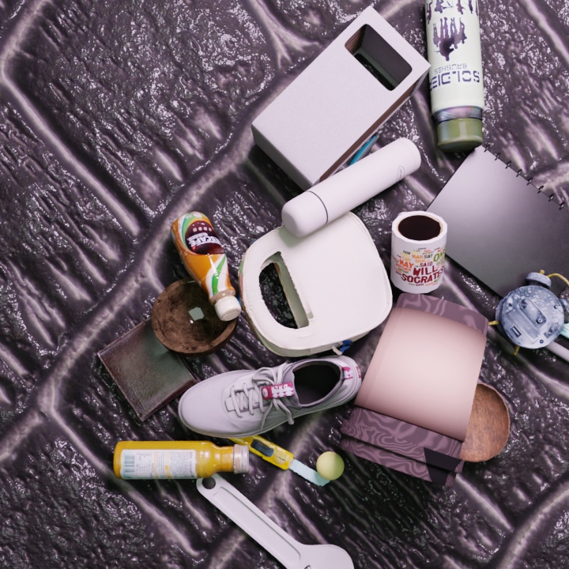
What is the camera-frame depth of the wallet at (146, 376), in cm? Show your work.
Edges: (123, 335), (169, 401)
True size parallel to the image plane ≈ 11.6 cm
Size in pixels = √((169 − 123)² + (401 − 335)²) = 80 px
Focal length ≈ 730 px
Distance from the camera = focal length × true size / size in pixels = 730 × 11.6 / 80 = 105.8 cm
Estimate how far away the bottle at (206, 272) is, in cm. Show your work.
Edges: (183, 214), (232, 320)
True size parallel to the image plane ≈ 16.2 cm
Size in pixels = √((232 − 183)² + (320 − 214)²) = 117 px
Distance from the camera = focal length × true size / size in pixels = 730 × 16.2 / 117 = 101.1 cm
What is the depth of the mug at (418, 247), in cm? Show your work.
Edges: (418, 211), (418, 294)
True size parallel to the image plane ≈ 11.7 cm
Size in pixels = 294 − 211 = 83 px
Distance from the camera = focal length × true size / size in pixels = 730 × 11.7 / 83 = 102.9 cm
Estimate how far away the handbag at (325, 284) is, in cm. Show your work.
Edges: (241, 302), (386, 272)
True size parallel to the image plane ≈ 20.7 cm
Size in pixels = √((386 − 241)² + (302 − 272)²) = 148 px
Distance from the camera = focal length × true size / size in pixels = 730 × 20.7 / 148 = 102.1 cm
